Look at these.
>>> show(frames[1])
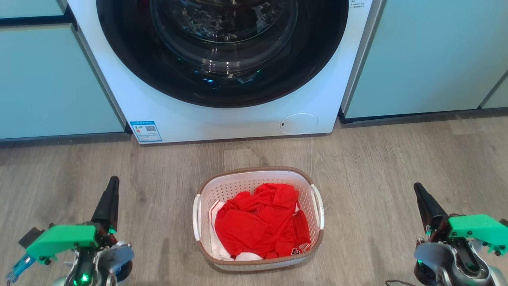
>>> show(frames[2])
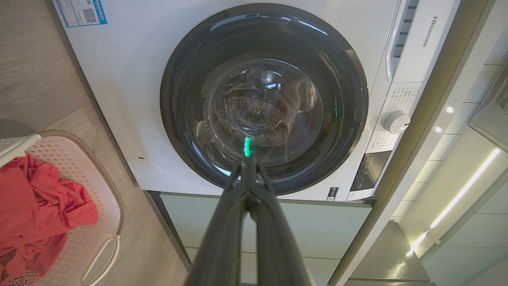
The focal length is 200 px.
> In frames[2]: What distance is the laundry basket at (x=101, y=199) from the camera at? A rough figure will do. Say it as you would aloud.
Forty-three centimetres
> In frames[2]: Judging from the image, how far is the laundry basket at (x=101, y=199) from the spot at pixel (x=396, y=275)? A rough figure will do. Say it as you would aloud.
One hundred sixty-eight centimetres
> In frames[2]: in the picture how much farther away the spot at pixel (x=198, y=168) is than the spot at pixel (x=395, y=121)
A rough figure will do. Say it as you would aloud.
Eleven centimetres
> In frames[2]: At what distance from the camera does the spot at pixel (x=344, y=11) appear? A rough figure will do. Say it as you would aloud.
Thirty-three centimetres
